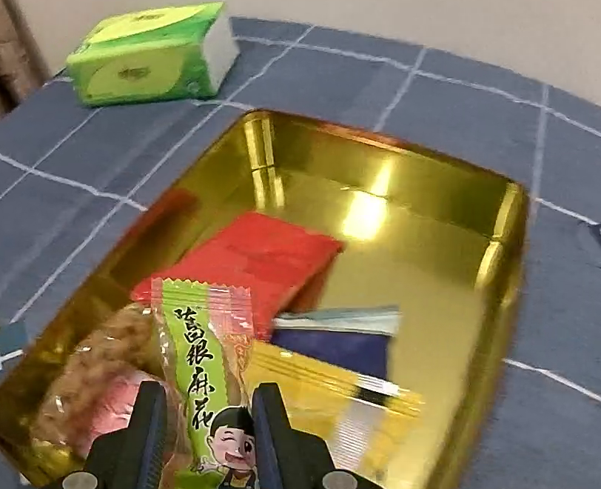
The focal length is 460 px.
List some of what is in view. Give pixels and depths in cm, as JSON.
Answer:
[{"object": "green snack packet", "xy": [212, 367], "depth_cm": 11.3}, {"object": "red packet", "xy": [255, 258], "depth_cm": 21.5}, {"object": "green tissue pack", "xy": [149, 53], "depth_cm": 34.0}, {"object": "gold tin", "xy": [500, 250], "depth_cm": 25.1}, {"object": "yellow packet", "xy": [328, 404], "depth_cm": 14.8}]

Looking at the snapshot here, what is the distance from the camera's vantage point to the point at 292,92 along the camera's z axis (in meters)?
0.37

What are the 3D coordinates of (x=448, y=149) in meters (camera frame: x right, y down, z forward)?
(0.109, -0.069, 0.315)

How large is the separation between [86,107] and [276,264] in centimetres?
29.5

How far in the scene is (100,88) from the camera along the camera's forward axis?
36.9 centimetres

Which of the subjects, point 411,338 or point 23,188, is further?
point 23,188

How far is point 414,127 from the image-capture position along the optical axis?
13.08 inches

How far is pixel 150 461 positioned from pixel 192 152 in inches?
10.52

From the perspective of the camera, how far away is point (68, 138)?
1.177 feet

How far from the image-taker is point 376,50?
0.42 metres

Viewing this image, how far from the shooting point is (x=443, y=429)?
0.620ft

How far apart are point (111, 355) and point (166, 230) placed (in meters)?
0.08

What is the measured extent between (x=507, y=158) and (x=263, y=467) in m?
0.29

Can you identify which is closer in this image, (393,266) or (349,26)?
(393,266)

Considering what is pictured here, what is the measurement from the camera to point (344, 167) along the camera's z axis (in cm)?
27.9

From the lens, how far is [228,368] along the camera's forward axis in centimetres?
11.4

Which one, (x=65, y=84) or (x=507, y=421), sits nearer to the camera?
(x=507, y=421)

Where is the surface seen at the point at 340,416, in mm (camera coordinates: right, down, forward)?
(15, 57, 144)
